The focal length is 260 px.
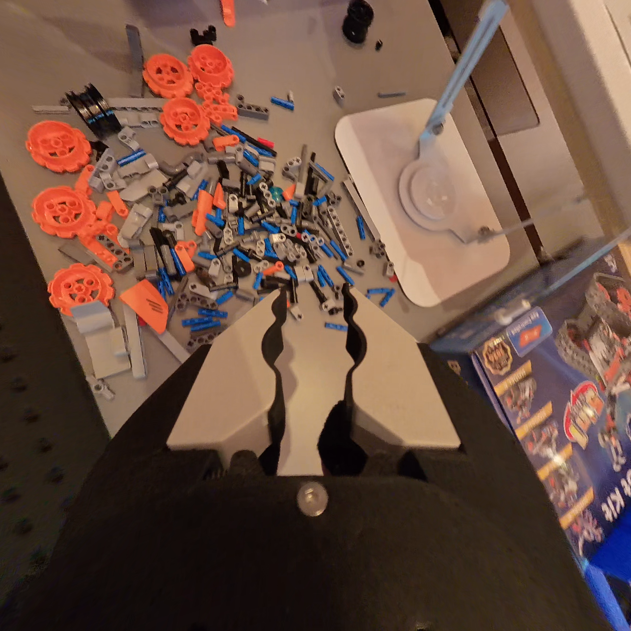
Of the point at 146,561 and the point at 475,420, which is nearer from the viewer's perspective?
the point at 146,561

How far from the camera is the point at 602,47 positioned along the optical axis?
12.4 centimetres

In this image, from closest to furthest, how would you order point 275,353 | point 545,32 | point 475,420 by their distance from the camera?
point 475,420 → point 275,353 → point 545,32

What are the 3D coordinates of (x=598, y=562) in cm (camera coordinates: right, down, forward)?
(25.3, 22.1, 23.6)

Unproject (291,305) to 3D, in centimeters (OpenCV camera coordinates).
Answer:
(-2.3, -1.0, 25.0)

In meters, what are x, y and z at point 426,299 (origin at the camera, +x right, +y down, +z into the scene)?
(0.121, -0.017, 0.290)

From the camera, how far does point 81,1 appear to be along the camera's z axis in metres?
0.231

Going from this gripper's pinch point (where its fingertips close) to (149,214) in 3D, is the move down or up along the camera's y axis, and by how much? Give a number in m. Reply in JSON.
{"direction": "up", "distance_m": 0.070}

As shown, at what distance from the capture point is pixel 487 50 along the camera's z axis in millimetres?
368

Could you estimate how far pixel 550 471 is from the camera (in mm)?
236

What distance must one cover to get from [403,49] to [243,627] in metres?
0.486

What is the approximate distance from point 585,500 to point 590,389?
0.101 metres

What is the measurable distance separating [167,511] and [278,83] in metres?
0.358

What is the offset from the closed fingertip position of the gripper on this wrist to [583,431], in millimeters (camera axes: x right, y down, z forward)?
(253, 124, 98)

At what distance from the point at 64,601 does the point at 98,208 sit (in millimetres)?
252

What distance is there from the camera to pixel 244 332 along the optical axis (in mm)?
98

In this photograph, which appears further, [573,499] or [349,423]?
[573,499]

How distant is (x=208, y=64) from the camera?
24.7cm

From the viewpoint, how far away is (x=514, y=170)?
1.167ft

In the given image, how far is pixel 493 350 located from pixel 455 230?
0.482 ft

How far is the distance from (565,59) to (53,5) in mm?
387

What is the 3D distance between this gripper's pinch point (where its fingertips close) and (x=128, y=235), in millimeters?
169

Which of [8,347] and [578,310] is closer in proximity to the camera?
[8,347]

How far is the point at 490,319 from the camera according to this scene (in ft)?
0.882

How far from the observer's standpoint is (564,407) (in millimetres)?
247

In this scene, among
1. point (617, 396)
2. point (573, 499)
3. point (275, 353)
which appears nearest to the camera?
point (275, 353)

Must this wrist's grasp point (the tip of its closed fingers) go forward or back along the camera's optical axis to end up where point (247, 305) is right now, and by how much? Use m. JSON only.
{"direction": "forward", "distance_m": 0.089}
